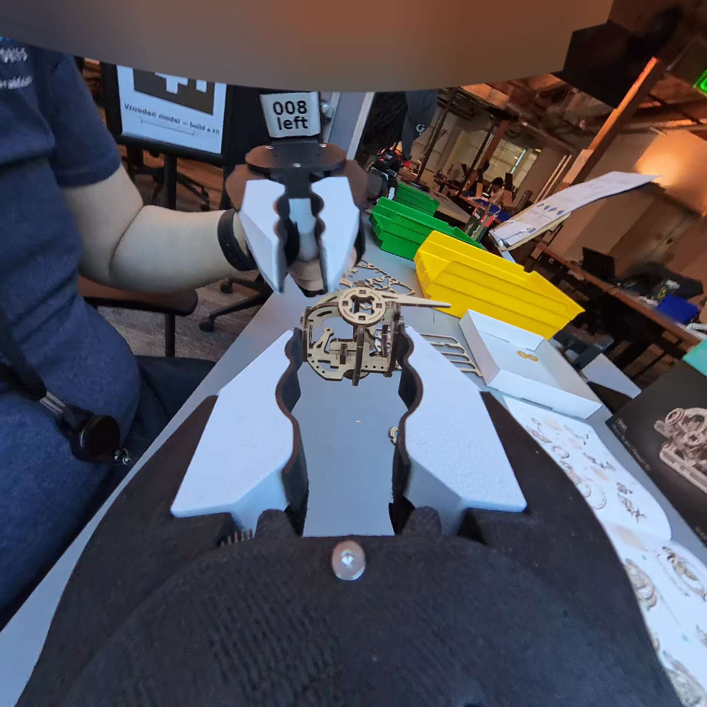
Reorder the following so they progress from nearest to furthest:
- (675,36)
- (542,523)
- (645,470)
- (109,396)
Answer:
(542,523), (109,396), (645,470), (675,36)

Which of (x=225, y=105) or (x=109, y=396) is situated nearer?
(x=109, y=396)

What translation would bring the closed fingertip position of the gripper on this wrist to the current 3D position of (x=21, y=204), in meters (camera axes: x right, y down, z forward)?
(-0.212, -0.083, 0.038)

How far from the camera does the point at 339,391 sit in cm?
31.2

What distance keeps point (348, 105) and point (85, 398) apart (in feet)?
2.461

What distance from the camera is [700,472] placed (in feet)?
1.106

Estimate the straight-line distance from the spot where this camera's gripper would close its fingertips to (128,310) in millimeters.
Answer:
1545

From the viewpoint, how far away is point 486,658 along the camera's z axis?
4.0 centimetres

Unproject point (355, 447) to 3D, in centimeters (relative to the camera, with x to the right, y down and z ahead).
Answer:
(0.1, 8.4, 26.3)

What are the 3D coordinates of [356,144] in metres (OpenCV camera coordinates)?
(0.007, -0.458, 0.650)

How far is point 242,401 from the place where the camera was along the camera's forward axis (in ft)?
0.292

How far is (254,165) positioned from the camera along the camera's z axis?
20.5 cm

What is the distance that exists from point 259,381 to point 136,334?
4.751 feet

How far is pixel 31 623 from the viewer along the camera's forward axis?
0.427ft

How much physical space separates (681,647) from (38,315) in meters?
0.517

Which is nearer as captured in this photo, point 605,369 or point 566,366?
point 566,366

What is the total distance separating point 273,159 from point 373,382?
23.1cm

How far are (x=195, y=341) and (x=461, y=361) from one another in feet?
4.069

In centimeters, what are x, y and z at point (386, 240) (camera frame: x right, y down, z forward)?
(8.8, -30.6, 80.3)

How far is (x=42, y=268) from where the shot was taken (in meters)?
0.207

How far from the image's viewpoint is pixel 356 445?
0.265 meters

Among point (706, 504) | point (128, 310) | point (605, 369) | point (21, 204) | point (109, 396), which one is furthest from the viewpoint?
point (128, 310)

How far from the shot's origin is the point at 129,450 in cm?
26.4

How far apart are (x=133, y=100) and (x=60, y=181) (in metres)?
0.483

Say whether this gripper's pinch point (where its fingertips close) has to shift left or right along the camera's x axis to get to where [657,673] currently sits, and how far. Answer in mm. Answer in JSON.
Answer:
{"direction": "right", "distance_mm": 44}

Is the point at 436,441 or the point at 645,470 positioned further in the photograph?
the point at 645,470

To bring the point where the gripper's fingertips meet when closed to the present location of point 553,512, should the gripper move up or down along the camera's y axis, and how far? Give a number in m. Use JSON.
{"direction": "down", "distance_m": 0.046}
